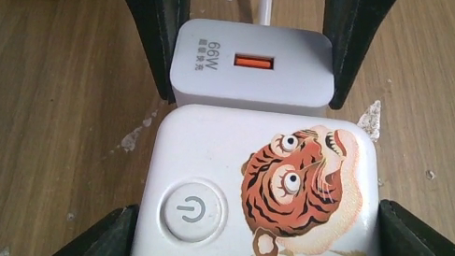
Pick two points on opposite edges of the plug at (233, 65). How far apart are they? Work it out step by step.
True span: about 4.9 cm
Opposite edges: (173, 61), (332, 73)
Apparent span = sqrt((332 - 173)^2 + (73 - 61)^2) = 159 px
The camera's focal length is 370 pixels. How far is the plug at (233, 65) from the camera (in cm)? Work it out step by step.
Distance from the camera = focal length * true span / apparent span = 370 * 4.9 / 159 = 11.4 cm
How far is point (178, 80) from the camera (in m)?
0.11
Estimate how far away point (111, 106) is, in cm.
19.1
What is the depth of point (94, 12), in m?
0.22
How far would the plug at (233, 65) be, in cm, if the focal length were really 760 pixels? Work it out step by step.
Distance from the camera = focal length * true span / apparent span = 760 * 4.9 / 159 = 23.4 cm
